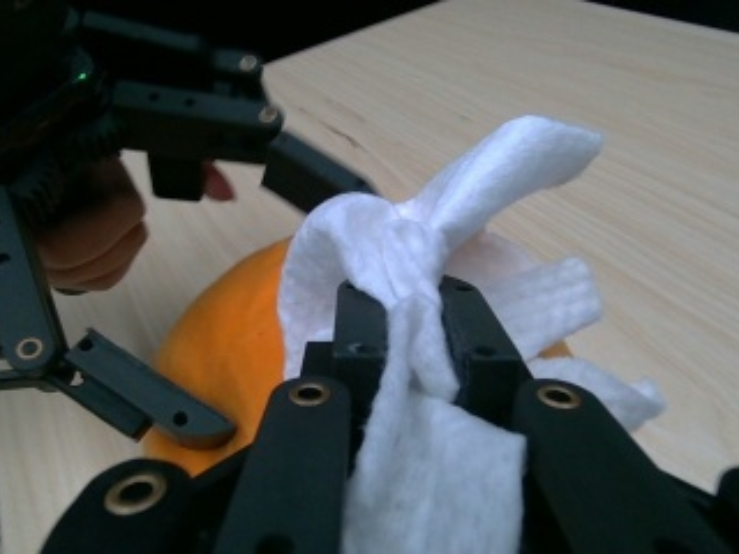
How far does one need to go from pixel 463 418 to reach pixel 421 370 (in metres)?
0.01

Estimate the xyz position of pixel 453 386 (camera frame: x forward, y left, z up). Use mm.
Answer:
(83, -14, -18)

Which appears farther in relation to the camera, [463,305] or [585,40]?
[585,40]

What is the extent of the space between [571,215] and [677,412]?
12.4 cm

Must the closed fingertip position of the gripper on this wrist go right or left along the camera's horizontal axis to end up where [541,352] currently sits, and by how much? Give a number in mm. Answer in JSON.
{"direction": "right", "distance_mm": 37}

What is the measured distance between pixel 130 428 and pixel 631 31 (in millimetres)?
524

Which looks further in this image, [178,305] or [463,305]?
[178,305]

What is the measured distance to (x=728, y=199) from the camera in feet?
0.93

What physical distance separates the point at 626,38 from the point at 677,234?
0.27 meters

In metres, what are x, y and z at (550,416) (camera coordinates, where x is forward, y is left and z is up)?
(0.068, -0.024, -0.019)

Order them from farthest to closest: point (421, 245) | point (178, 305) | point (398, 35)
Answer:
1. point (398, 35)
2. point (178, 305)
3. point (421, 245)

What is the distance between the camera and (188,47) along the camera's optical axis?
15.4cm

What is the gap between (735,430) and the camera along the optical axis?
190 millimetres

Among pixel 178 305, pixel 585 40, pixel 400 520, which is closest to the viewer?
pixel 400 520

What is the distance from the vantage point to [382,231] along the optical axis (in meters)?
0.11

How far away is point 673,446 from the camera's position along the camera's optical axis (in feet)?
0.62

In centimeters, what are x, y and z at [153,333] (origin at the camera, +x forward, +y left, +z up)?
(25.6, 11.2, -2.9)

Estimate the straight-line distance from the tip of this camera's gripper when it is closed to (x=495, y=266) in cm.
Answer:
4.1

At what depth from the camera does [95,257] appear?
0.564 ft

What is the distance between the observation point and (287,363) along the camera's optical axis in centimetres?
10.4

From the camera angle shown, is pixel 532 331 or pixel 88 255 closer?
pixel 532 331

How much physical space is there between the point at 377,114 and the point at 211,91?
252 millimetres

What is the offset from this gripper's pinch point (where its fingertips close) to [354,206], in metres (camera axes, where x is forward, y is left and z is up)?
(0.001, 0.008, 0.022)

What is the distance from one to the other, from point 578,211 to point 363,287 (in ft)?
0.75

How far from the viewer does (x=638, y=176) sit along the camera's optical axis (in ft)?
1.00

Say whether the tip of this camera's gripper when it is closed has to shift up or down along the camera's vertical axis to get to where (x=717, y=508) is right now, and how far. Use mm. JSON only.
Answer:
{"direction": "down", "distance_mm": 20}

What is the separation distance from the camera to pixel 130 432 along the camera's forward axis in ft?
0.38
